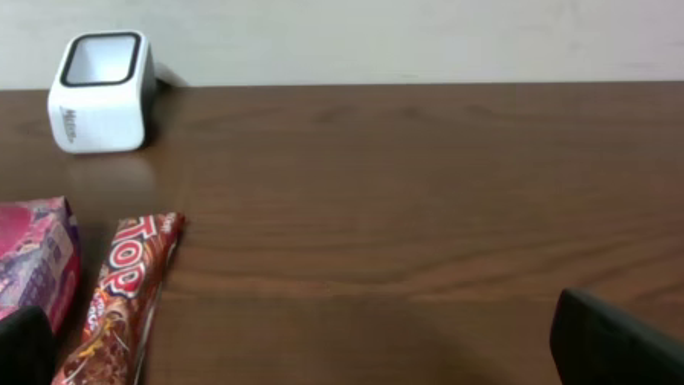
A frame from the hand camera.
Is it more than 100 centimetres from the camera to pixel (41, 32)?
no
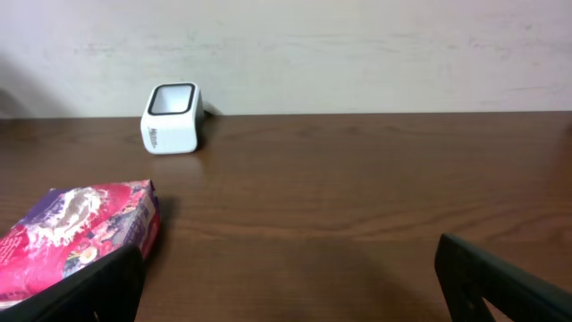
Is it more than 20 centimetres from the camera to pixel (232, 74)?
yes
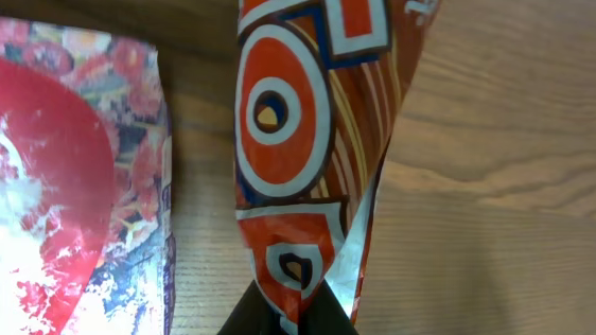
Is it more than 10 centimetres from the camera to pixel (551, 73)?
yes
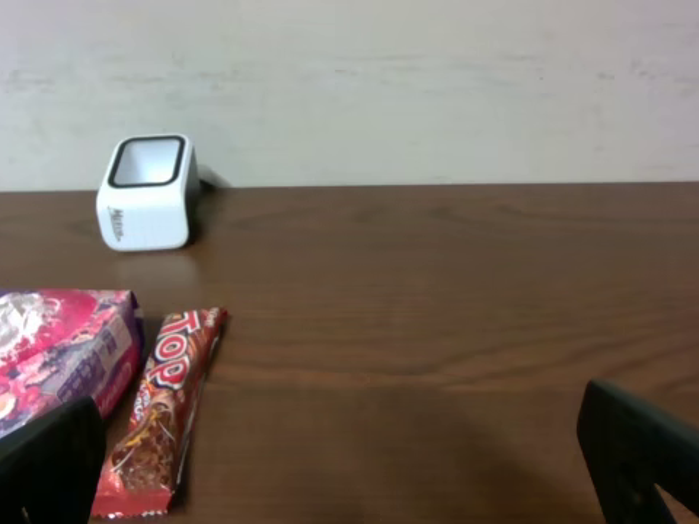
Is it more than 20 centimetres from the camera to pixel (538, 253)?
yes
